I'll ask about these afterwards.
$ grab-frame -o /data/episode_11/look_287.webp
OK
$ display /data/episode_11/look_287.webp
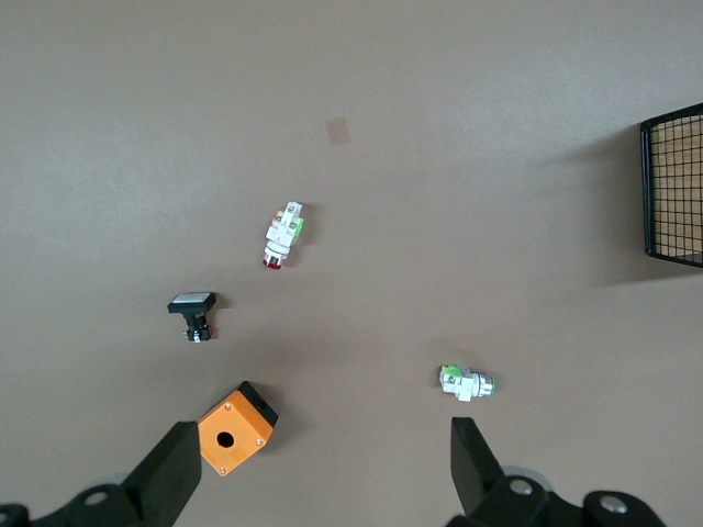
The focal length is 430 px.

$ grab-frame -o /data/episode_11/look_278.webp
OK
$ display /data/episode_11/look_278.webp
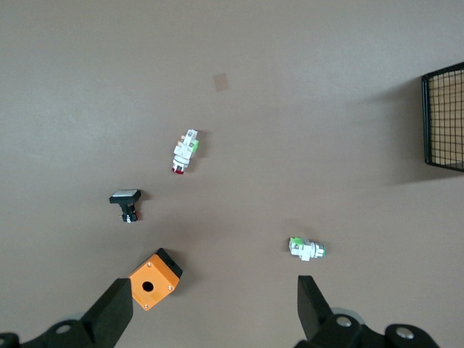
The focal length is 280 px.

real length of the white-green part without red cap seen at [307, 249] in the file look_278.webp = 0.069 meters
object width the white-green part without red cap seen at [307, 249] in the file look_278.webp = 0.037 meters
